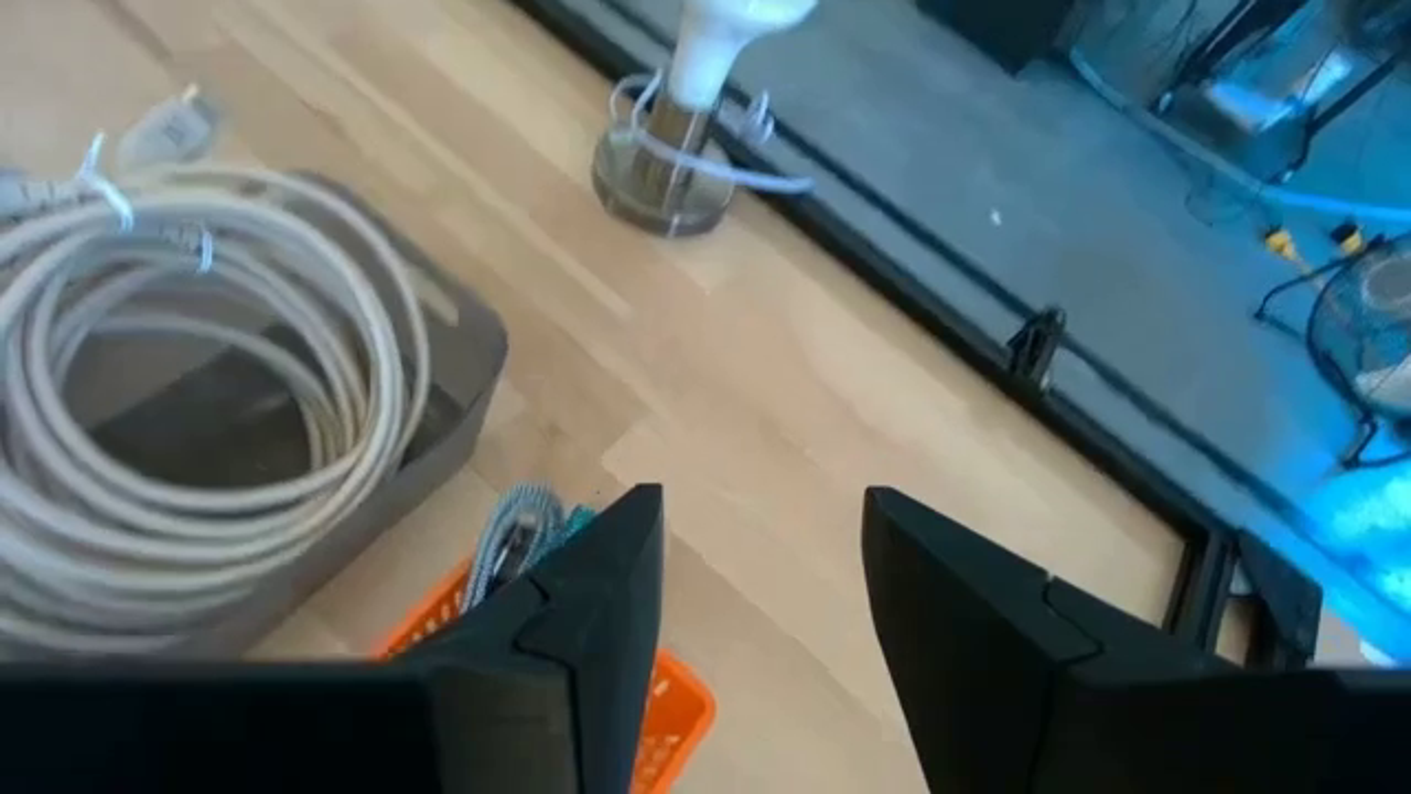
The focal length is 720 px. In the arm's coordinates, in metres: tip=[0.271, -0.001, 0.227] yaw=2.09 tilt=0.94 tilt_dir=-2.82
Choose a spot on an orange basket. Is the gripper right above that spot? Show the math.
Orange basket: pixel (677, 717)
Where the gripper would land: (579, 724)
Gap right in the image ~ 0.032 m
Gap up in the image ~ -0.002 m
Image right, in the arm's axes = (cos(yaw), sin(yaw)) = (cos(2.09), sin(2.09)) = (-0.496, 0.868)
Image up, in the arm's axes = (-sin(yaw), cos(yaw)) = (-0.868, -0.496)
Move = gap right * image right + gap up * image up = 0.032 * (-0.496, 0.868) + (-0.002) * (-0.868, -0.496) = (-0.014, 0.029) m
Target = tip + move = (0.271, -0.001) + (-0.014, 0.029) = (0.257, 0.028) m
Distance to move = sqrt((-0.014)**2 + 0.029**2) = 0.032 m
Lined up (within 0.02 m)? 0.032 >= 0.02, so no
